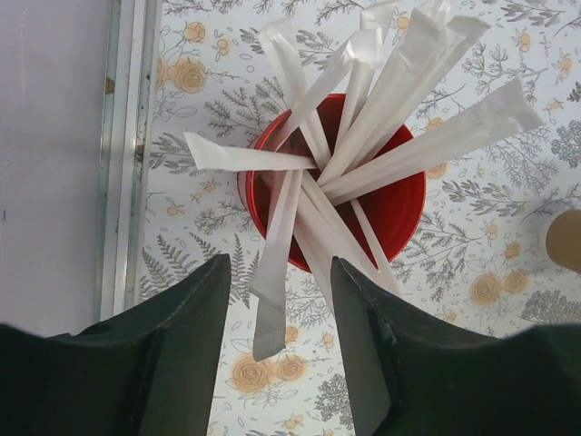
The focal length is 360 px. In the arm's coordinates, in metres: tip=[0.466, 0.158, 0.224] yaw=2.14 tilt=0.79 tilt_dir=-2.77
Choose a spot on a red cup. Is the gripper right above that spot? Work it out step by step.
Red cup: pixel (394, 206)
Going straight down, the gripper lands at: (276, 259)
Offset right in the image ≈ 0.092 m
Offset up in the image ≈ 0.018 m
Image right, in the arm's axes = (cos(yaw), sin(yaw)) = (cos(2.14), sin(2.14)) = (-0.539, 0.842)
Image up, in the arm's axes = (-sin(yaw), cos(yaw)) = (-0.842, -0.539)
Move = offset right × image right + offset up × image up = 0.092 × (-0.539, 0.842) + 0.018 × (-0.842, -0.539) = (-0.065, 0.068) m
New position = tip + move = (0.466, 0.158) + (-0.065, 0.068) = (0.401, 0.226) m
Distance to move = √((-0.065)² + 0.068²) = 0.094 m
Lined up (within 0.02 m)? 0.094 ≥ 0.02, so no
